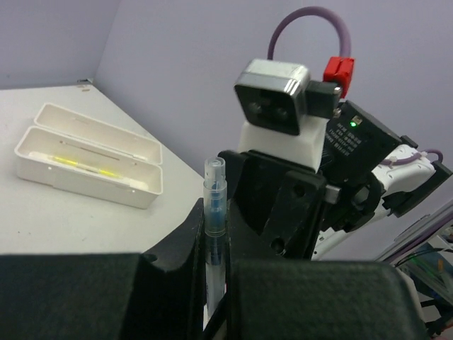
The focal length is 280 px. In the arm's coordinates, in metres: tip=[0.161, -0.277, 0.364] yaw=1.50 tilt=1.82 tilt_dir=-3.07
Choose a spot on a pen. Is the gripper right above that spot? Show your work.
Pen: at (214, 190)
Where the gripper would land: below the picture
Offset right in the picture ≈ -0.015 m
Offset up in the picture ≈ -0.018 m (as if seen from straight overhead; perspective puts the point's pixel above the landing spot)
Picture right, in the arm's axes = (cos(yaw), sin(yaw)) = (cos(1.50), sin(1.50)) = (0.071, 0.997)
Picture up, in the arm's axes = (-sin(yaw), cos(yaw)) = (-0.997, 0.071)
Move = offset right × picture right + offset up × picture up = -0.015 × (0.071, 0.997) + (-0.018) × (-0.997, 0.071) = (0.017, -0.016) m
New position = tip + move = (0.161, -0.277) + (0.017, -0.016) = (0.178, -0.293) m
Distance to move = √(0.017² + (-0.016)²) = 0.023 m
Lined up (within 0.02 m)? 0.023 ≥ 0.02, so no
